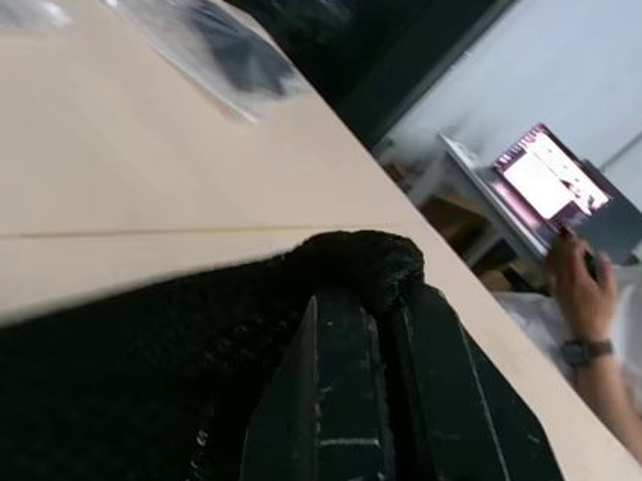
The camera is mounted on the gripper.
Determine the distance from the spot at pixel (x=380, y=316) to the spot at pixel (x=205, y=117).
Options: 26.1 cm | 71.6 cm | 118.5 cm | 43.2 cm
43.2 cm
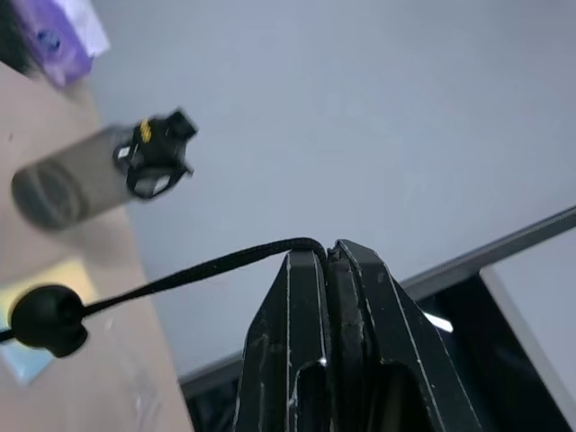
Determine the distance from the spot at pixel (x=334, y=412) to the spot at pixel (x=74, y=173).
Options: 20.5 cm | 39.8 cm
39.8 cm
